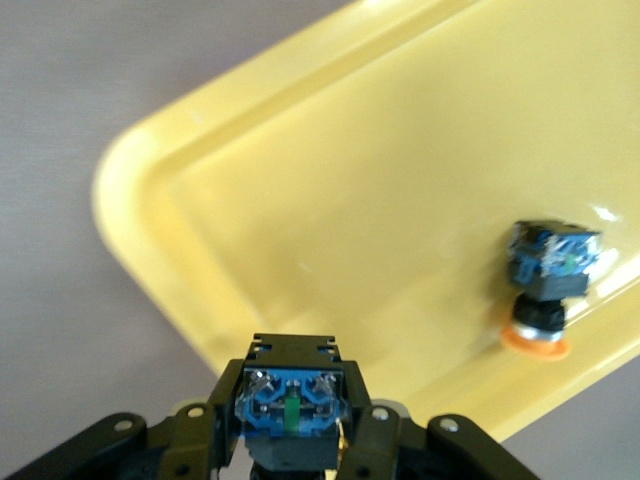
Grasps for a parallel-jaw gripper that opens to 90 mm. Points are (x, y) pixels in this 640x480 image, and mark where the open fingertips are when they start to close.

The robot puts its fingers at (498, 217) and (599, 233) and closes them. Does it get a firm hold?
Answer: Yes

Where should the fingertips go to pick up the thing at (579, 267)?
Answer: [[497, 225], [594, 222]]

